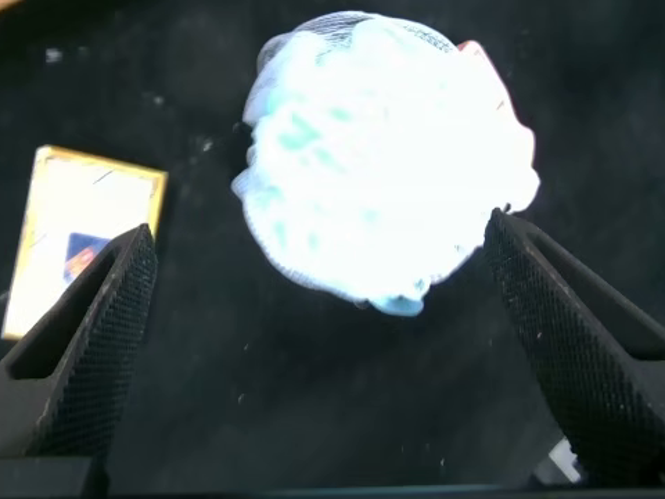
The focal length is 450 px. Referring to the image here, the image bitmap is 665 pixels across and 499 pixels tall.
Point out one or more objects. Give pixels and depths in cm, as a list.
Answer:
- boxed bar [76,237]: 21.7 cm
- pouf [383,165]: 20.2 cm

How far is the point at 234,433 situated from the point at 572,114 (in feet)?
1.139

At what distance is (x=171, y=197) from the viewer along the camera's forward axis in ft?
0.823

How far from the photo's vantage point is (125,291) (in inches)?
3.77

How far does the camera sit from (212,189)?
0.855ft

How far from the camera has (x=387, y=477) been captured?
0.327 metres

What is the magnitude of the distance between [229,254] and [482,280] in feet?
0.630

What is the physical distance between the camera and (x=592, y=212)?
0.389 m

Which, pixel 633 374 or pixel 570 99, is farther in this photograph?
pixel 570 99

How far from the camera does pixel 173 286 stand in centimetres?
25.5

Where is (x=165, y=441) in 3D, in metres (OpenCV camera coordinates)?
(-0.100, 0.115, 0.259)

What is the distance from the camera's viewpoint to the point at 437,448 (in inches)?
13.51

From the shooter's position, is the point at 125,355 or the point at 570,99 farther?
the point at 570,99

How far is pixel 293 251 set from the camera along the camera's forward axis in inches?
8.76

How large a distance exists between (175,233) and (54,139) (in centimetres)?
8.1

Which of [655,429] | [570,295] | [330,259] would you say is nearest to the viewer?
[655,429]

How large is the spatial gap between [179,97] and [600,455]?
0.805 ft

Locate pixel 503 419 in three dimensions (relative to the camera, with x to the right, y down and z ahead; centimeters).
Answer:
(13.3, 13.3, 36.7)
